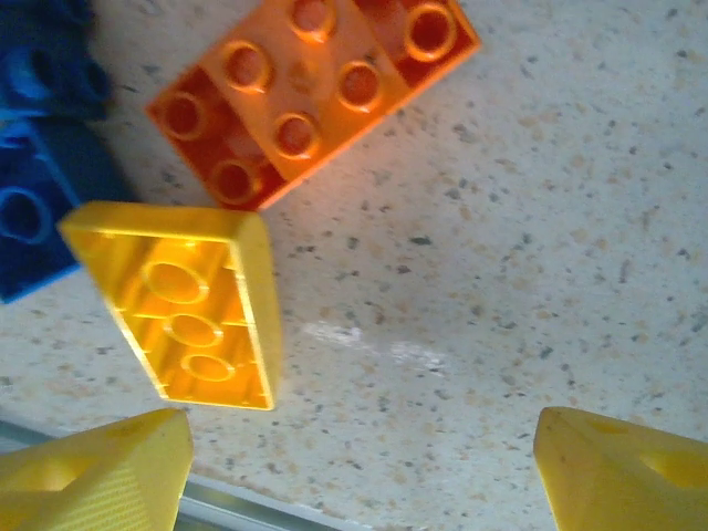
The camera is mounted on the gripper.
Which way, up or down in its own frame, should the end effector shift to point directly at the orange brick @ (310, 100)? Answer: up
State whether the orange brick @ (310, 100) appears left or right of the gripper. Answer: left
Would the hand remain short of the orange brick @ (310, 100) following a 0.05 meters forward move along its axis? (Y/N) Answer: N
